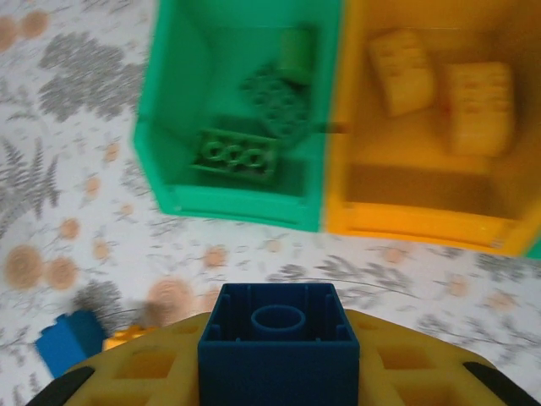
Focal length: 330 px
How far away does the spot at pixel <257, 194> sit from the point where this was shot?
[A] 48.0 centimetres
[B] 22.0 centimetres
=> B
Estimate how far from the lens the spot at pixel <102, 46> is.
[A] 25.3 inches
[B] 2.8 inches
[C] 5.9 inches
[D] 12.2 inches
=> D
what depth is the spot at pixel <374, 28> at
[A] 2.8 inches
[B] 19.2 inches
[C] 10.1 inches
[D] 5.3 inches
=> C
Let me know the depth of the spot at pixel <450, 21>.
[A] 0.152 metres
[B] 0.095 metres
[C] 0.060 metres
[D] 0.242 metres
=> D
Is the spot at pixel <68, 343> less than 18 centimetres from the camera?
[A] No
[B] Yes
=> A
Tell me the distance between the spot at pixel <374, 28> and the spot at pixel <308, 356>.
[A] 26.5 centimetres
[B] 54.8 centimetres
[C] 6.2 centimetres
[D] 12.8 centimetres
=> A
